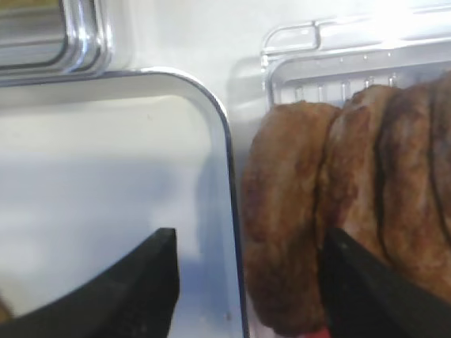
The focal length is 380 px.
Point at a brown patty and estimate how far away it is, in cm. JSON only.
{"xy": [278, 181], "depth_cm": 12.0}
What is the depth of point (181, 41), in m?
0.18
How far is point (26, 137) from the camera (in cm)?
19.1
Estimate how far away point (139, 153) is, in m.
0.19
